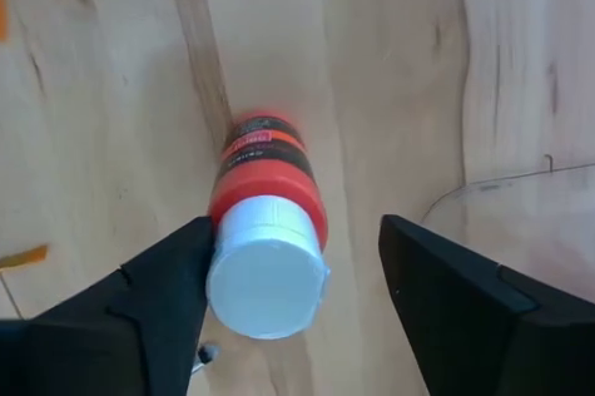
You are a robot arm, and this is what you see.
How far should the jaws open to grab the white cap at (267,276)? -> 1.0 inches.
